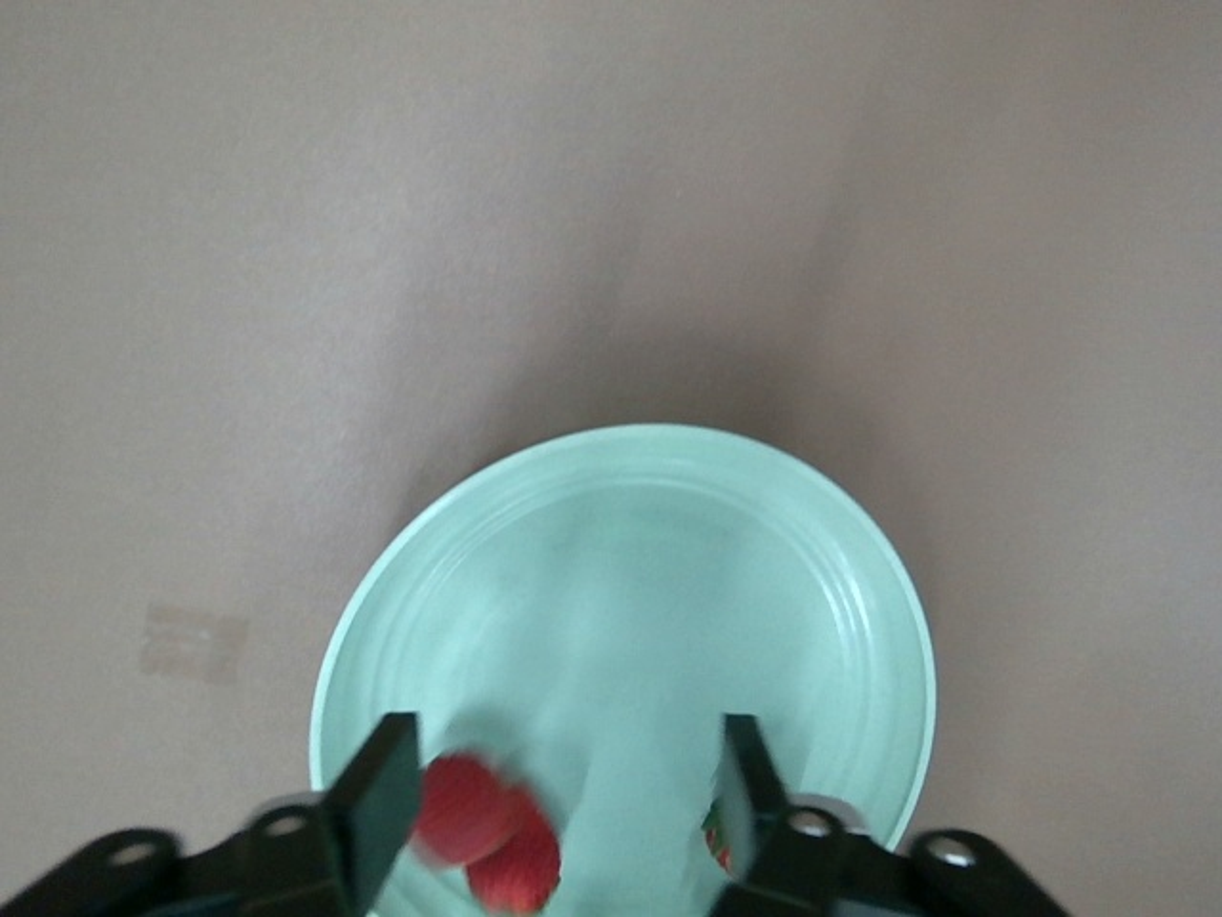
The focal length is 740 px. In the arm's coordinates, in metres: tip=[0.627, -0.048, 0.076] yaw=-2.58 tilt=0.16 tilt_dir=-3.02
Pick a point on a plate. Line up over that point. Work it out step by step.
Plate: at (631, 575)
Where the gripper would land: (549, 620)
Gap right in the image ≈ 0.027 m
Gap up in the image ≈ 0.013 m
Image right, in the arm's axes = (cos(yaw), sin(yaw)) = (cos(-2.58), sin(-2.58)) = (-0.846, -0.533)
Image up, in the arm's axes = (-sin(yaw), cos(yaw)) = (0.533, -0.846)
Move = gap right * image right + gap up * image up = 0.027 * (-0.846, -0.533) + 0.013 * (0.533, -0.846) = (-0.016, -0.025) m
Goal = tip + move = (0.627, -0.048) + (-0.016, -0.025) = (0.611, -0.073) m
Distance to move = sqrt((-0.016)^2 + (-0.025)^2) = 0.030 m
Lined up to begin with (within 0.02 m)? 0.030 >= 0.02, so no
